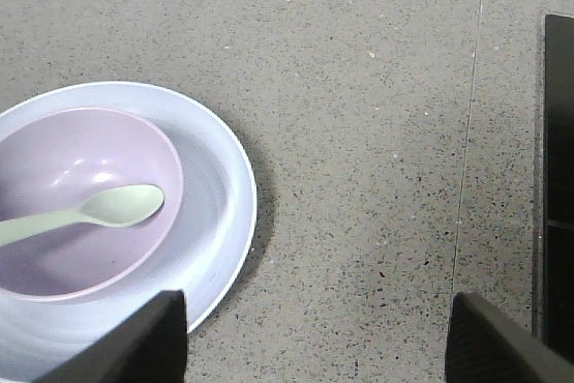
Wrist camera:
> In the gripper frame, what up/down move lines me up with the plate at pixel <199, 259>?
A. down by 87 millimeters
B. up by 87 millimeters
A
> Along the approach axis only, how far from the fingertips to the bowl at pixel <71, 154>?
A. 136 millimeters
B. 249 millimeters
B
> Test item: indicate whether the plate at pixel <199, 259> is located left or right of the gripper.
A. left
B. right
A
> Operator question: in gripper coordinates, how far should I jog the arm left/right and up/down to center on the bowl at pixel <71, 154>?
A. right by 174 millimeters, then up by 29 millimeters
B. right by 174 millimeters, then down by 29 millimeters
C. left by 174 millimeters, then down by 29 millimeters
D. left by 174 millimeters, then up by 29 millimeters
C
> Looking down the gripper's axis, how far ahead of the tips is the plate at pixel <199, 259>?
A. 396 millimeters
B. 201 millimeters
B
